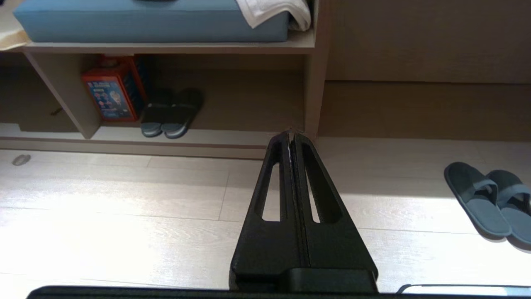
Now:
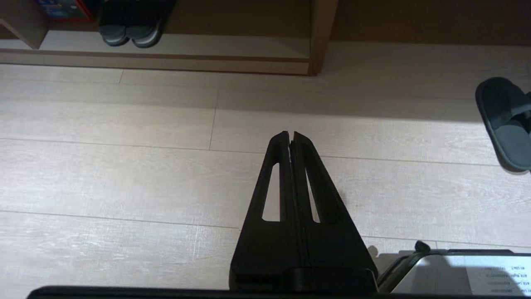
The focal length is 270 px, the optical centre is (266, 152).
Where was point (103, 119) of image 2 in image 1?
[128, 194]
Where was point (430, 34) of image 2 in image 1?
[399, 132]
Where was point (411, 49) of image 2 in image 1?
[385, 142]
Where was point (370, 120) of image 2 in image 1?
[358, 196]
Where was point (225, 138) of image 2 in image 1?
[233, 211]
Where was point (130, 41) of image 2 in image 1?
[162, 134]
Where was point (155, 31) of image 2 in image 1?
[183, 127]
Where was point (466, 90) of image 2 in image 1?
[435, 172]
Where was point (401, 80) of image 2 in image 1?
[380, 165]
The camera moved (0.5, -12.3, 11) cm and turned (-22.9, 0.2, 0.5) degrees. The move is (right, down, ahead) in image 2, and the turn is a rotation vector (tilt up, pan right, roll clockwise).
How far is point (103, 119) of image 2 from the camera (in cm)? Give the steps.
Match in image 1: (128, 194)
Lens distortion: small
Corrected for the turn = (128, 194) rotated by (22.9, -0.2, -0.5) degrees = (124, 86)
Parallax in y = 86 − 119 = -33 px
Pixels from centre = 86 − 152 = -66 px
Depth = (focal length × move down − pixels from centre × move ahead) ÷ parallax = (270 × (-12.3) − (-66) × 11) ÷ (-33) = (-3321 − (-726)) ÷ (-33) = -2595 ÷ (-33) = 78.6 cm
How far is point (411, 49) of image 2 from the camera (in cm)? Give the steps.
Match in image 1: (385, 142)
Lens distortion: small
Corrected for the turn = (385, 142) rotated by (22.9, -0.2, -0.5) degrees = (396, 25)
Parallax in y = 25 − 49 = -24 px
Pixels from centre = 25 − 152 = -127 px
Depth = (focal length × move down − pixels from centre × move ahead) ÷ parallax = (270 × (-12.3) − (-127) × 11) ÷ (-24) = (-3321 − (-1397)) ÷ (-24) = -1924 ÷ (-24) = 80.2 cm
